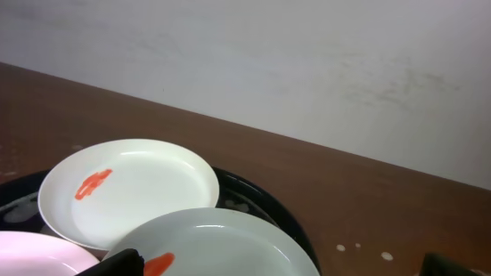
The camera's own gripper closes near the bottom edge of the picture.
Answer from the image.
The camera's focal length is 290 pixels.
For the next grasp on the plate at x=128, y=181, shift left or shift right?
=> left
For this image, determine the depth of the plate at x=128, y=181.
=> 0.371m
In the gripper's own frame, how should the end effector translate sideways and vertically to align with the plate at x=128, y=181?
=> 0.197m left / 0.109m down
